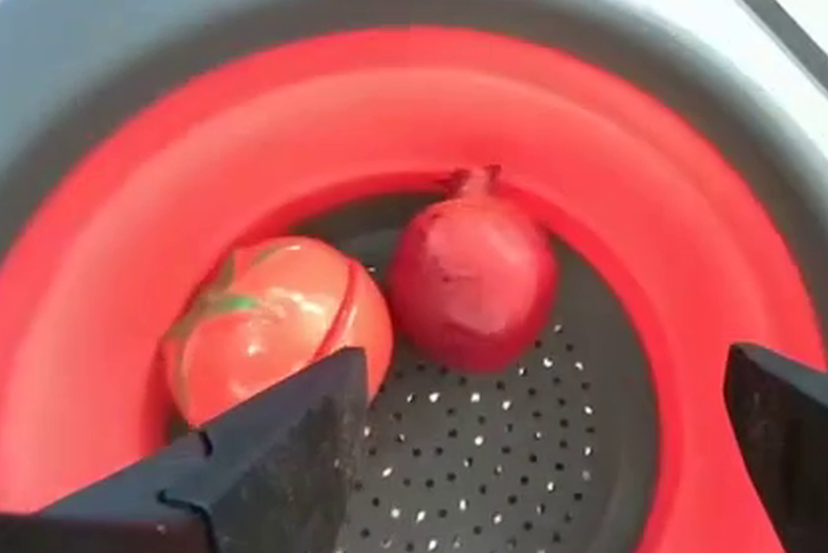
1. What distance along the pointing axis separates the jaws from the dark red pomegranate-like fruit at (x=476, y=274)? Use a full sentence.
The approach depth from the fingertips to the dark red pomegranate-like fruit at (x=476, y=274) is about 2.2 in.
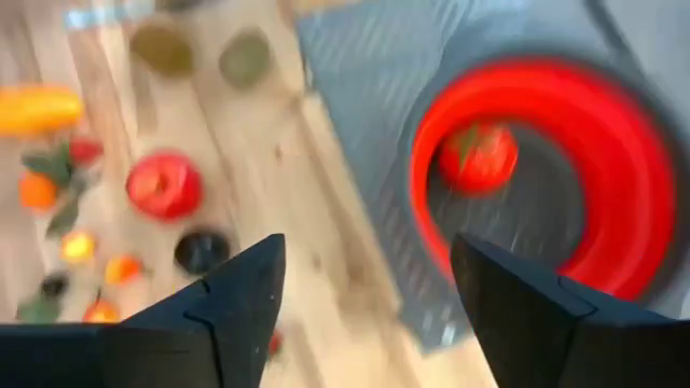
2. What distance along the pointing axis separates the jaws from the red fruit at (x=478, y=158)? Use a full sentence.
The approach depth from the fingertips to the red fruit at (x=478, y=158) is about 6.1 in.
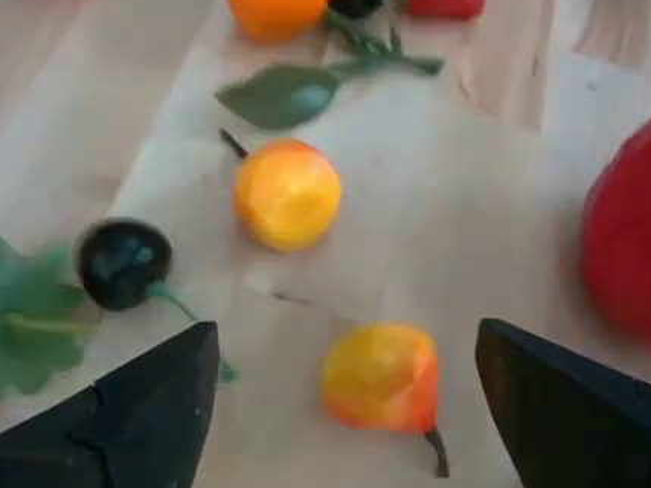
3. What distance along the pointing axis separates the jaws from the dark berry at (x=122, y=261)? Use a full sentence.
The approach depth from the fingertips to the dark berry at (x=122, y=261) is about 0.9 in.
